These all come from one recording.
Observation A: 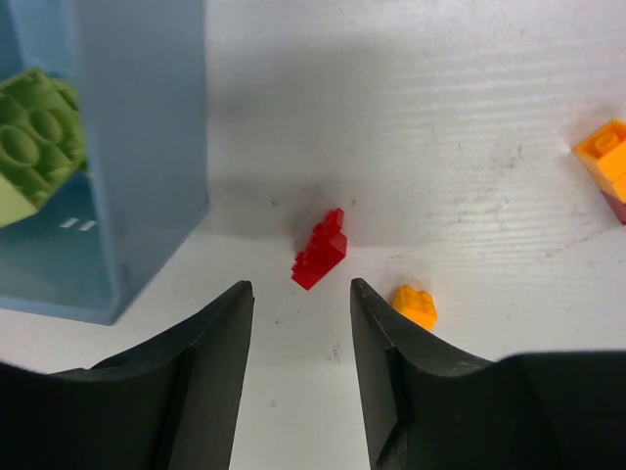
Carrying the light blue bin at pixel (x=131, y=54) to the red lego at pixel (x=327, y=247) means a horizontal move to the right in the frame.
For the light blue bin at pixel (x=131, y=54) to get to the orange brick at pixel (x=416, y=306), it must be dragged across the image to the right.
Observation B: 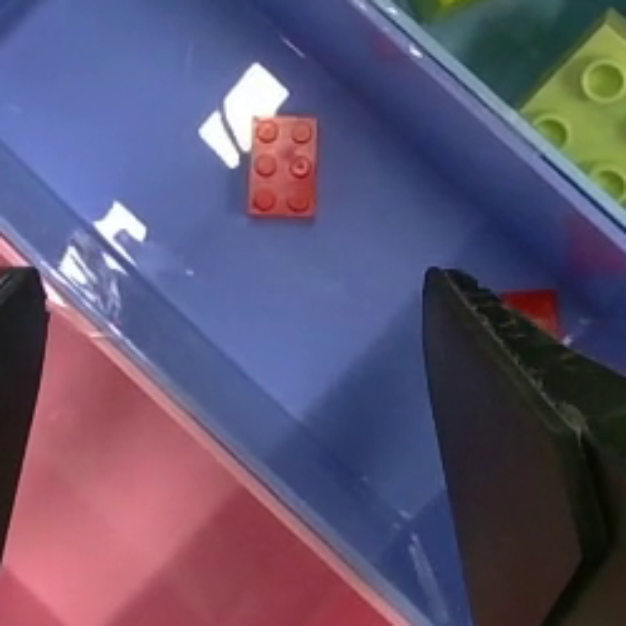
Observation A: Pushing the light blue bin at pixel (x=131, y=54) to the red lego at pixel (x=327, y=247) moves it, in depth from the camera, farther
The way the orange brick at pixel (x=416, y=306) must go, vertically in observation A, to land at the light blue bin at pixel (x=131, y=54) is up.
